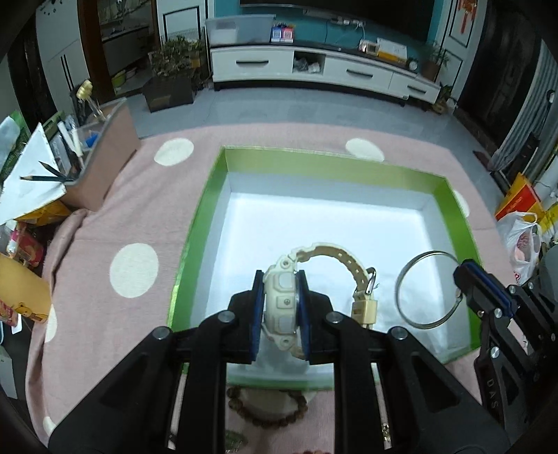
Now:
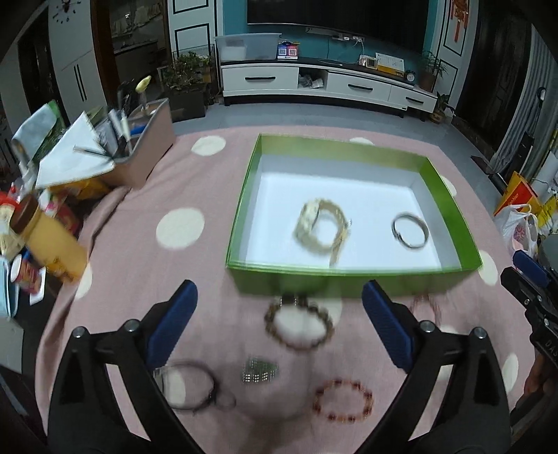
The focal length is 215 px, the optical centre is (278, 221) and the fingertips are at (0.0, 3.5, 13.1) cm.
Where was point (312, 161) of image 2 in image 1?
[295, 180]
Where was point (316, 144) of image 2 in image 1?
[300, 159]
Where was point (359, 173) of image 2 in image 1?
[358, 194]
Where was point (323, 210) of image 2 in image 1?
[316, 256]
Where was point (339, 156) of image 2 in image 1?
[332, 174]
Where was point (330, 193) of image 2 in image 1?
[319, 222]
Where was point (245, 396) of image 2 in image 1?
out of view
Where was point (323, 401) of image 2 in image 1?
out of view
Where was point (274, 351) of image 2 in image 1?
[240, 422]
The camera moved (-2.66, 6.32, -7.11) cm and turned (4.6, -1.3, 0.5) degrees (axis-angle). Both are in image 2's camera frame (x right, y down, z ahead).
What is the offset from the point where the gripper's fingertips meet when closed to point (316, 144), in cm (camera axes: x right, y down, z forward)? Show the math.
Match in image 1: (300, 159)
Lens distortion: too large to triangulate
Depth by eye ≈ 29.3 cm
Right of the camera ≈ 5.4 cm
Down from the camera ≈ -11.0 cm
From the fingertips = (right, down, depth) - fingertips = (5.4, -11.0, 29.3) - (0.0, 3.5, 13.1) = (5.4, -14.5, 16.2) cm
Between the fingers? no
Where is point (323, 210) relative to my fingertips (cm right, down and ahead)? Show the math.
Match in image 1: (316, 256)
Lens distortion: small
Without the rotation = (316, 256) rotated by (-4.6, 1.3, -0.5) degrees = (322, 274)
Parallax in y = 274 - 210 = 64 px
Pixels from centre = 274 - 221 = 53 px
Depth = (focal length * move down - pixels from centre * move ahead) / parallax = (215 * 6.32 - 53 * (-7.11)) / 64 = (1358.8 - (-376.83)) / 64 = 1735.63 / 64 = 27.1 cm
Right of the camera = (x - centre x) * depth / focal length = (323 - 278) * 27.1 / 215 = 5.7 cm
Down from the camera = (y - centre y) * depth / focal length = (210 - 221) * 27.1 / 215 = -1.4 cm
From the fingertips = (right, down, depth) - fingertips = (5.7, -1.4, 27.1) - (0.0, 3.5, 13.1) = (5.7, -4.9, 14.0) cm
Between the fingers? no
